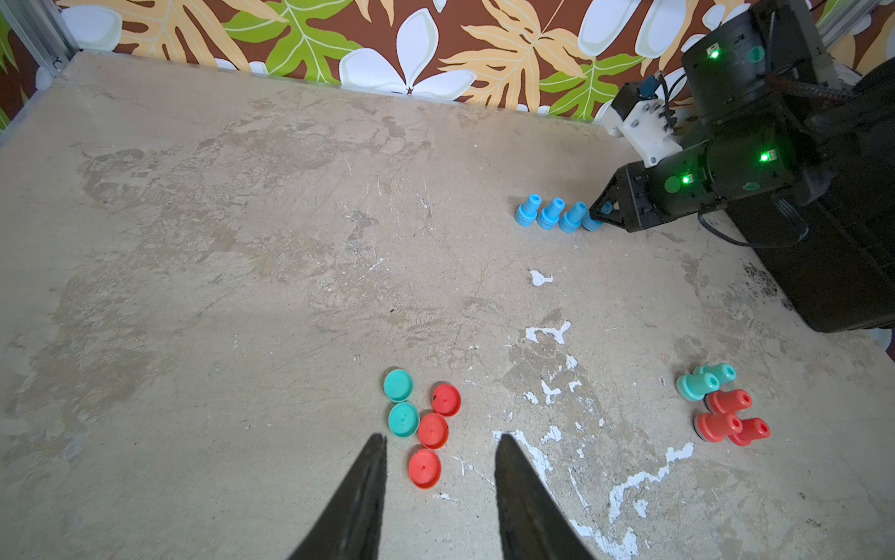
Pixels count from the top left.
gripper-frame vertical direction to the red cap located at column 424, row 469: Down.
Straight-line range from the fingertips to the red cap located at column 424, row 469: 0.186 meters.
